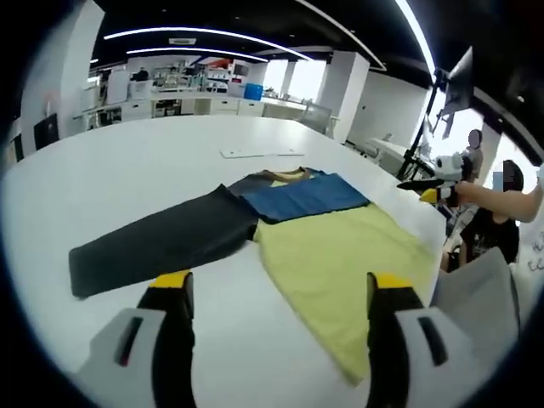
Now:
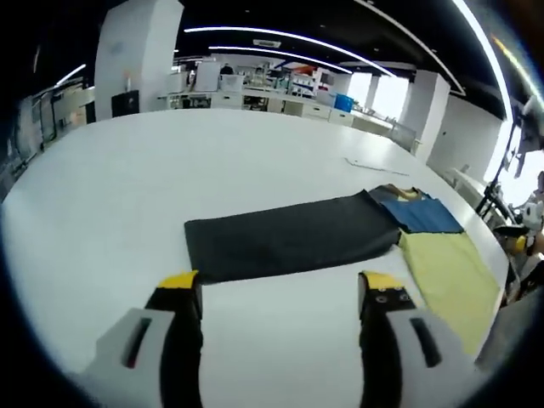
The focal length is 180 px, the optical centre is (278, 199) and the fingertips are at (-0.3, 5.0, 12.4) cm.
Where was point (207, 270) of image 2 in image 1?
[83, 290]
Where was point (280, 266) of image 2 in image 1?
[133, 277]
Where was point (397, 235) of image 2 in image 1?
[247, 231]
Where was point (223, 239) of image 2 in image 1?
[93, 261]
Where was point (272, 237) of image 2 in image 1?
[124, 253]
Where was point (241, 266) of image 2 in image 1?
[107, 283]
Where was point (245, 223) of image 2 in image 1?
[109, 243]
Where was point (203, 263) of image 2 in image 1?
[81, 287]
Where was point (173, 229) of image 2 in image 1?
[65, 259]
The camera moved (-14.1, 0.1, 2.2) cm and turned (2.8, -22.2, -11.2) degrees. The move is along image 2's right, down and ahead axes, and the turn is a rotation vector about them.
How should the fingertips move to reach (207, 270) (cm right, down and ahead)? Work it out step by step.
In image 1: (83, 290)
Lens distortion: too large to triangulate
Depth: about 16.4 cm
Right of the camera: about -7.3 cm
Down from the camera: about 7.3 cm
Offset = (right, down, depth) - fingertips = (-7.3, 7.3, 16.4) - (-0.3, 5.0, 12.4) = (-7.0, 2.3, 4.0) cm
Between the fingers? no
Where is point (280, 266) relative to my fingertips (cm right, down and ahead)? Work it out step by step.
In image 1: (133, 277)
Lens distortion: too large to triangulate
Depth: about 18.5 cm
Right of the camera: about 0.2 cm
Down from the camera: about 7.2 cm
Offset = (right, down, depth) - fingertips = (0.2, 7.2, 18.5) - (-0.3, 5.0, 12.4) = (0.5, 2.2, 6.1) cm
Between the fingers? no
